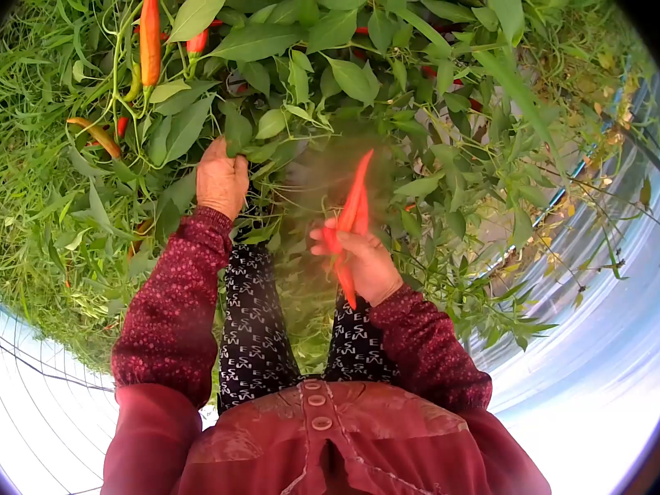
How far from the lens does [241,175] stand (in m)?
0.303

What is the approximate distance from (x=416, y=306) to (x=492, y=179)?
0.247m

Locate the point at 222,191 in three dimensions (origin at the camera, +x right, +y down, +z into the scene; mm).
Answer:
(-128, -68, 281)

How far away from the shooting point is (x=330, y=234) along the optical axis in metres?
0.347

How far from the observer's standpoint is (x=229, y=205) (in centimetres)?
29.4

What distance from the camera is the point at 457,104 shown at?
11.48 inches

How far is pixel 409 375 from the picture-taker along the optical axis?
31.5 cm

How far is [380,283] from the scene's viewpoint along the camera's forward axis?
0.330m

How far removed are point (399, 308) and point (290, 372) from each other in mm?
276

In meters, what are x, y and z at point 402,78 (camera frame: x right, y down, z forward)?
(0.101, -0.224, 0.272)

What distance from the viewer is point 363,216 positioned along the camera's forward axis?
0.332 m

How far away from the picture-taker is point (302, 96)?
9.28 inches

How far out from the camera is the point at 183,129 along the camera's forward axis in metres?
0.214

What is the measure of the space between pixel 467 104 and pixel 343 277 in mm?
327

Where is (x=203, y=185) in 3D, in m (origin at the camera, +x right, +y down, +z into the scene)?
(-0.158, -0.078, 0.283)
